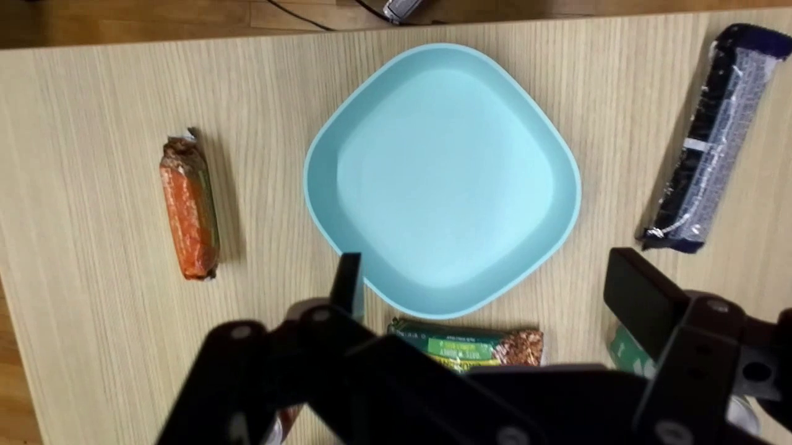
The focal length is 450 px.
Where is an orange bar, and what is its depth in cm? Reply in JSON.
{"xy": [189, 210], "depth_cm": 36.6}
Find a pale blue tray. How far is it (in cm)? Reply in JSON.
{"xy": [445, 178], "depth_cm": 36.4}
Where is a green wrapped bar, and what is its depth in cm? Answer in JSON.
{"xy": [461, 345], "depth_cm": 37.3}
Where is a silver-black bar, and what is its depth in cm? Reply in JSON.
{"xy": [711, 143], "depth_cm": 30.9}
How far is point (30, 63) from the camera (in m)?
0.40
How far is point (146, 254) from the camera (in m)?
0.43
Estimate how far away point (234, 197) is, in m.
0.40
